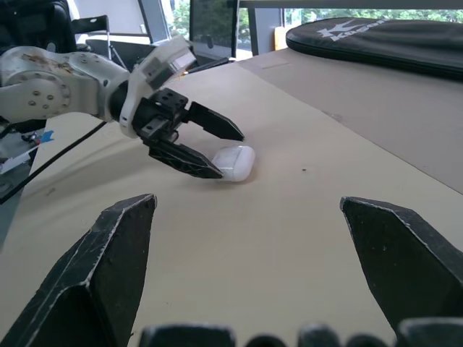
> I'd like the distance from the camera to the case. (Unit: cm)
28.6 cm
> Ignore everything else; how wide is the case? (Unit: cm)
4.0 cm
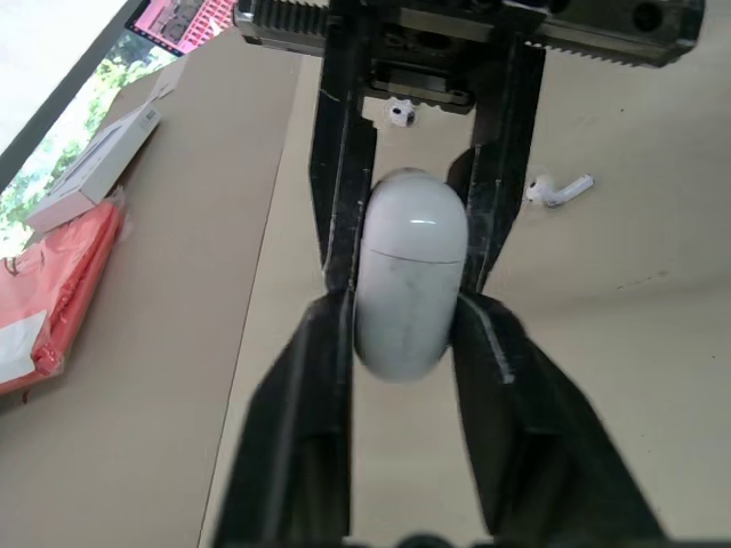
> I'd like the distance from the camera to the earbud case. (Unit: cm)
8.2 cm
> Ignore everything else; how wide is the earbud case? (Unit: cm)
2.0 cm
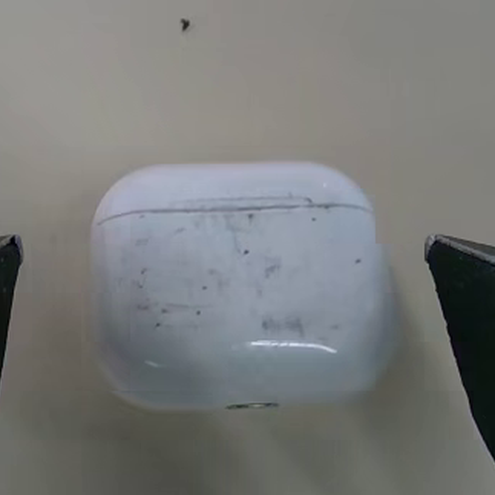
> I'd like the distance from the camera to the white earbud case. (Unit: cm)
9.5 cm
> Ignore everything else; how wide is the white earbud case? (Unit: cm)
4.9 cm
